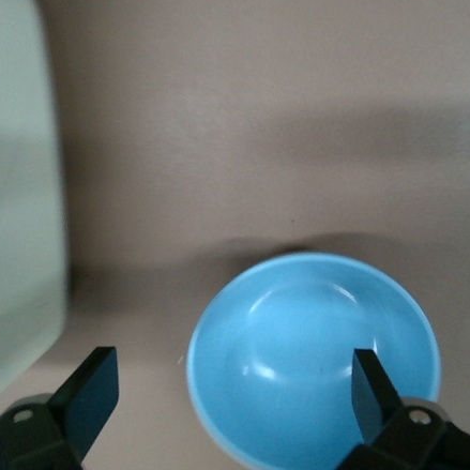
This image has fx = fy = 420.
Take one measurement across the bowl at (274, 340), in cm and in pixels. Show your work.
Actual span ≈ 13.0 cm
Opposite edges: (204, 426), (405, 291)
Span in the image = sqrt((405 - 204)^2 + (426 - 291)^2) = 242 px
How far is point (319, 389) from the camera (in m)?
0.258
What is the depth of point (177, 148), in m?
0.255
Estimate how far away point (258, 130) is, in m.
0.250
